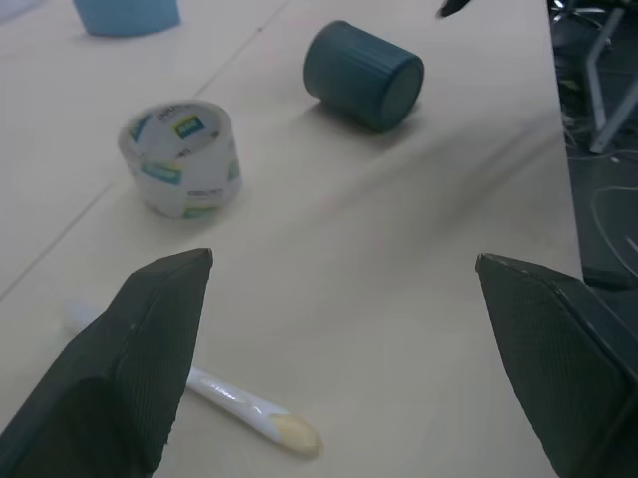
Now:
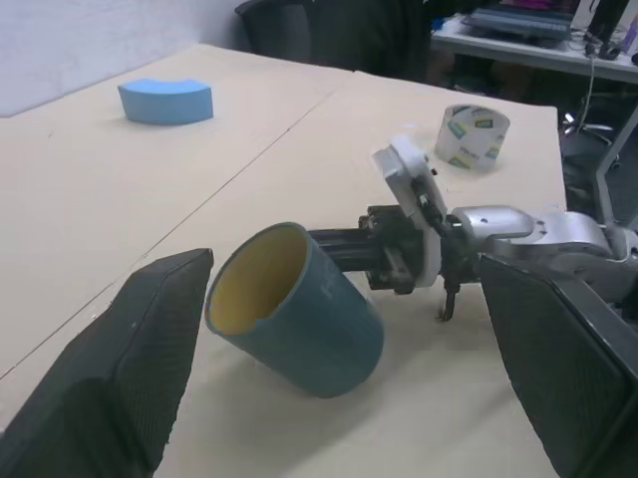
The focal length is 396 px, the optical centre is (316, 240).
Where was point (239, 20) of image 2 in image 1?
out of view
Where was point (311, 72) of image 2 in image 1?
out of view
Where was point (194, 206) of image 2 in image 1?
hidden
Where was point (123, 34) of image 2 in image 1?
out of view
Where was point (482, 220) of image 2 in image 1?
moved
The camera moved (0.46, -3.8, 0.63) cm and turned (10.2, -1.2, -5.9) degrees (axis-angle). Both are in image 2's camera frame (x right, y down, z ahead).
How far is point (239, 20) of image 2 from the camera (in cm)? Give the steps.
Match in image 1: out of view, so can't triangulate
Depth by eye ≈ 104.1 cm
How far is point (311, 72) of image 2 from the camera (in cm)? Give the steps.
Match in image 1: out of view, so can't triangulate
Depth by eye ≈ 84.7 cm
